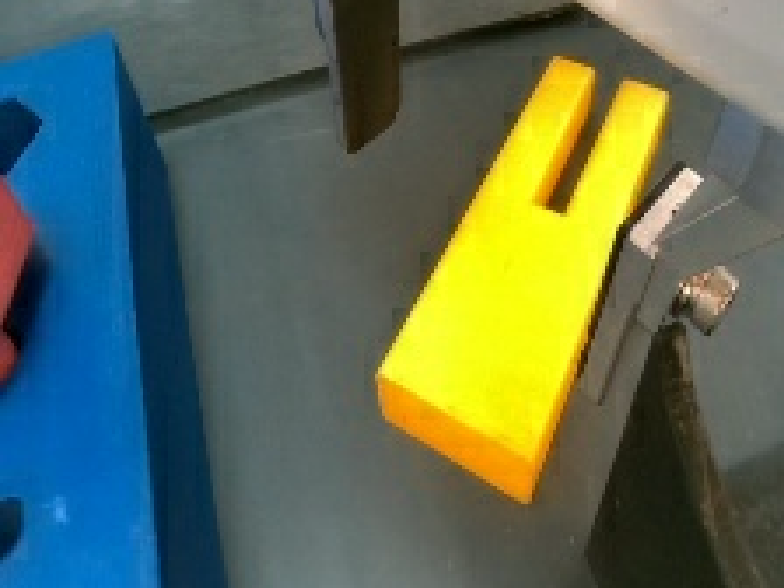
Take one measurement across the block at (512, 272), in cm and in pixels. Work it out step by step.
Physical size ≈ 14.8 cm
Endpoints: (448, 453), (586, 67)
Apparent size = sqrt((586 - 448)^2 + (453 - 67)^2) = 410 px
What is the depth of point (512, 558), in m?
0.159
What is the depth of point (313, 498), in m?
0.170
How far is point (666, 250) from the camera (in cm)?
9.8
